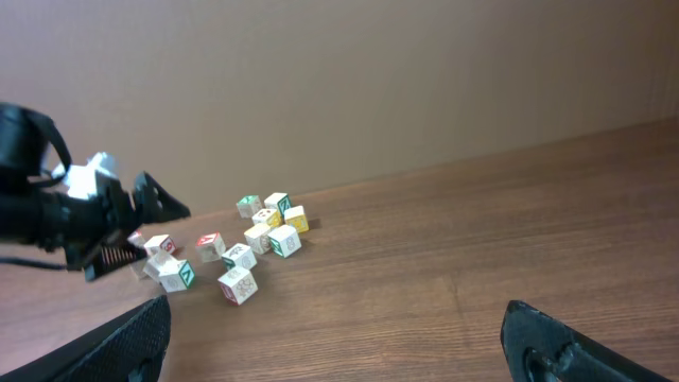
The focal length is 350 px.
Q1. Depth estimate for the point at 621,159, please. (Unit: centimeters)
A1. approximately 48.3cm

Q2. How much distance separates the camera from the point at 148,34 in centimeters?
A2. approximately 53.8cm

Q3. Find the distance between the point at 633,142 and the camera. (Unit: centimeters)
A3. approximately 51.7cm

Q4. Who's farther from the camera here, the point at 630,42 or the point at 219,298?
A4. the point at 630,42

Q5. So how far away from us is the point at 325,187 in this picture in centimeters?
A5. approximately 64.7cm

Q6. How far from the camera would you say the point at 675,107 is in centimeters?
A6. approximately 55.8cm

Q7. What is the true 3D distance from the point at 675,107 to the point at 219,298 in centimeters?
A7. approximately 76.0cm

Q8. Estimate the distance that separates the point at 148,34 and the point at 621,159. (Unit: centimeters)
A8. approximately 73.2cm

